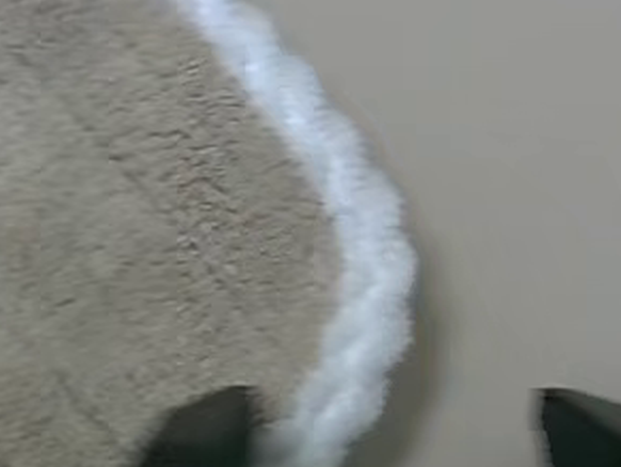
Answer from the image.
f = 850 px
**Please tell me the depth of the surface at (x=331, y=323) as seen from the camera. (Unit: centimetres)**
Close to 11.7 cm.

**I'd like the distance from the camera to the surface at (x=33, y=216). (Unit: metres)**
Depth: 0.113 m.

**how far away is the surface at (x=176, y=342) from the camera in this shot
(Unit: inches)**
It's roughly 4.4 in from the lens.

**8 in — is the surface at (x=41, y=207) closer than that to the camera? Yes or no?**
yes

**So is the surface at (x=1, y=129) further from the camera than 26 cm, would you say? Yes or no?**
no

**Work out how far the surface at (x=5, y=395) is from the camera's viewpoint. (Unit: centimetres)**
Somewhere near 10.4 cm.

